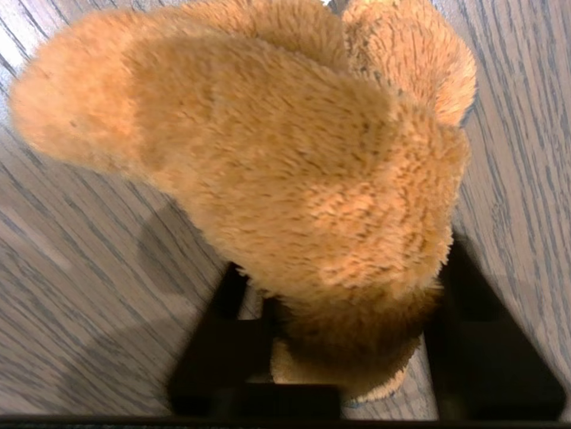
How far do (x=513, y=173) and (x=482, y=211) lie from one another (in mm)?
21

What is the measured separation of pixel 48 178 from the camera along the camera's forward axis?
144 mm

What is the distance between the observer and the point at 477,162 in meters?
0.16

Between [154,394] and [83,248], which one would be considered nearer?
[83,248]

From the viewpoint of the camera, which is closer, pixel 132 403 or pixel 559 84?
pixel 559 84

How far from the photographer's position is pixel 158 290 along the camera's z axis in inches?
6.61

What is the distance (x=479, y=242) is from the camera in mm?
174

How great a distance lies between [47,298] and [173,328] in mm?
53

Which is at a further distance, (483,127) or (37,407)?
(37,407)

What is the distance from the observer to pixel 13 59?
128mm

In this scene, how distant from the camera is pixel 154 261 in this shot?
0.531 feet

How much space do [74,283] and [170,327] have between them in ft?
0.14

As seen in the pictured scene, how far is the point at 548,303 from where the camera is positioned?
194mm

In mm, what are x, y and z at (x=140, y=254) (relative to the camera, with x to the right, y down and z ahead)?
(-59, 16, 160)

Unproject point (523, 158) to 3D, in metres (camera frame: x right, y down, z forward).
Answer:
(0.102, -0.024, 0.157)

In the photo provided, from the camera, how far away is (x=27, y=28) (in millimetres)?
125

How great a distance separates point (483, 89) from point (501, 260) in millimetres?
84
